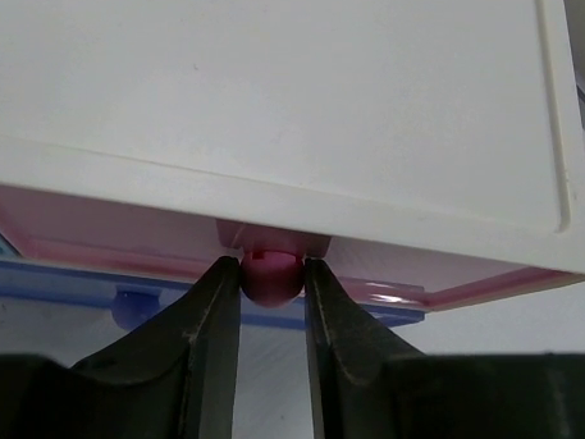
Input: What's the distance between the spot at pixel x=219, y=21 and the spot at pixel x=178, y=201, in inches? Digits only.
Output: 1.8
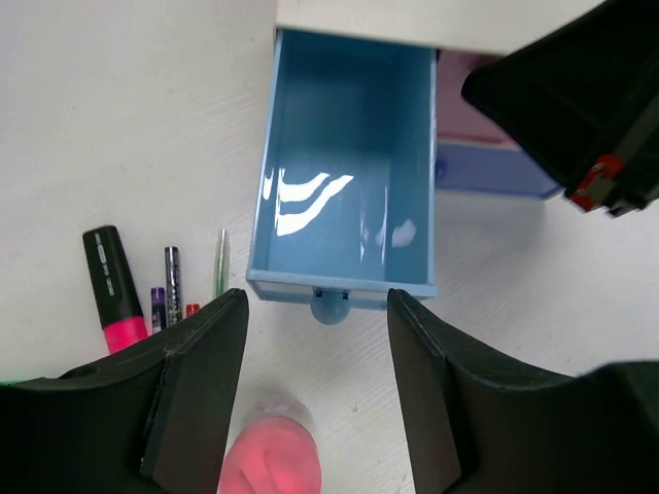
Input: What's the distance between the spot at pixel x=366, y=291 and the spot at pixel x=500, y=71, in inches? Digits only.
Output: 4.5
